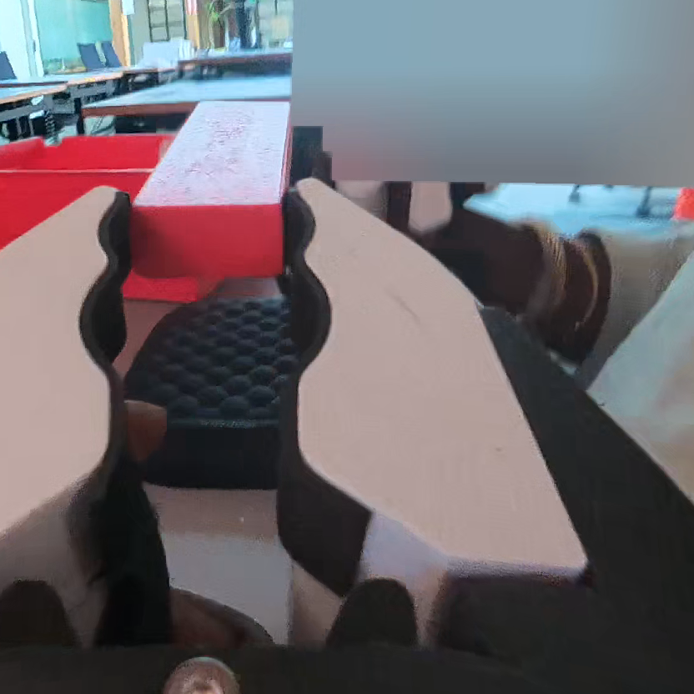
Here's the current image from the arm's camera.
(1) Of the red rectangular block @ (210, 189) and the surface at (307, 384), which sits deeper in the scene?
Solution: The red rectangular block @ (210, 189)
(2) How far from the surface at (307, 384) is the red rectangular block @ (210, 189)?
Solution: Around 6.0 centimeters
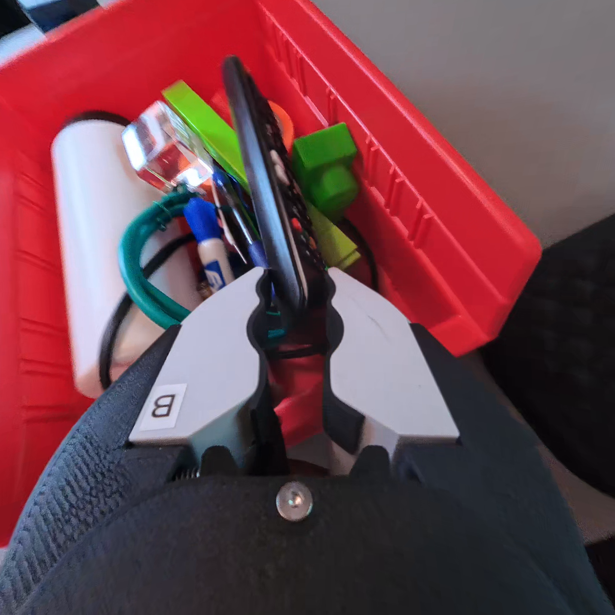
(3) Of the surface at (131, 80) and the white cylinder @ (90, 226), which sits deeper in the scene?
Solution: The surface at (131, 80)
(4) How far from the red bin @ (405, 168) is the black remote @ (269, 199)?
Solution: Around 6.2 centimeters
